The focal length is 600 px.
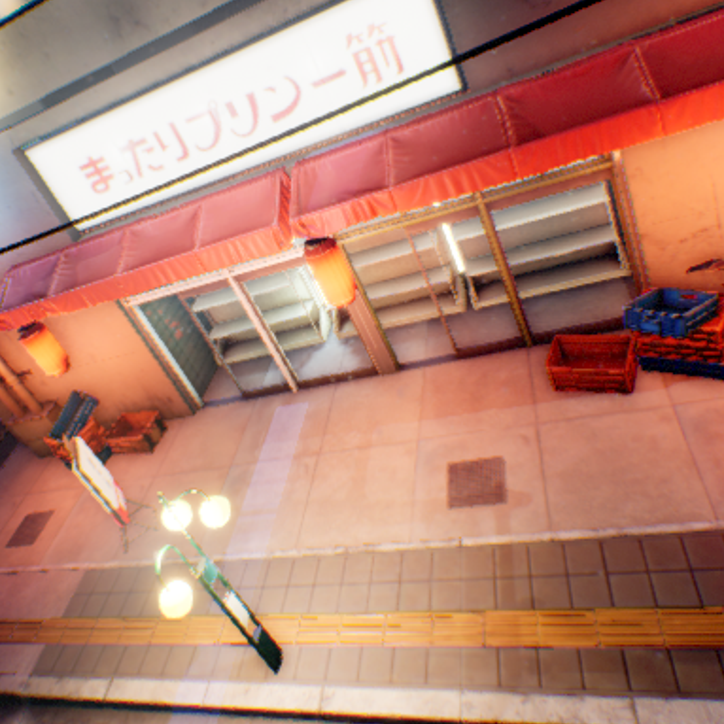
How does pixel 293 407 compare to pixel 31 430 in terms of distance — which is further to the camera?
pixel 31 430

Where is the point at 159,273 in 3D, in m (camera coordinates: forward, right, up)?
(7.70, -2.70, 1.20)

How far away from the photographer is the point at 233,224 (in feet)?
24.4

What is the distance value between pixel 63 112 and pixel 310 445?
5.85 meters

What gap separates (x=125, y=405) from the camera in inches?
436

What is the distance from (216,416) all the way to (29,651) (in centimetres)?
417

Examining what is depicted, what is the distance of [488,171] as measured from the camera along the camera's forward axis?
6.22 meters

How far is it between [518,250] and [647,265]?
91.8 inches

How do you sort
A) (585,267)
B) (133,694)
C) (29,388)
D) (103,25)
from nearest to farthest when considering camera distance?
(103,25)
(133,694)
(585,267)
(29,388)

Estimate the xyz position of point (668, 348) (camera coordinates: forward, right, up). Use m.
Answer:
(7.59, 3.53, 0.23)

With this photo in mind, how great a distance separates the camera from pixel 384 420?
356 inches

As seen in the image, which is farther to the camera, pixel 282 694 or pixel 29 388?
pixel 29 388

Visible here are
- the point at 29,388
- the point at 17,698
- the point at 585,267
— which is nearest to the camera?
the point at 17,698

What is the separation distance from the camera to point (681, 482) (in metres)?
6.78

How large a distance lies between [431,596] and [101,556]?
5.10 m

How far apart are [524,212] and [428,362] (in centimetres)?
270

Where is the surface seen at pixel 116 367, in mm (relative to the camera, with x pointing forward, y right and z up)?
(10447, -4386, -68)

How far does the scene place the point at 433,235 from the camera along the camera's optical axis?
978 centimetres

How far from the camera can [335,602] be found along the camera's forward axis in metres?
7.17

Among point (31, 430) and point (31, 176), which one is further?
point (31, 430)

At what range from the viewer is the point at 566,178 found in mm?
7318

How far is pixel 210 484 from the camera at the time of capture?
938 centimetres

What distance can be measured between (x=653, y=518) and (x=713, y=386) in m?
1.90
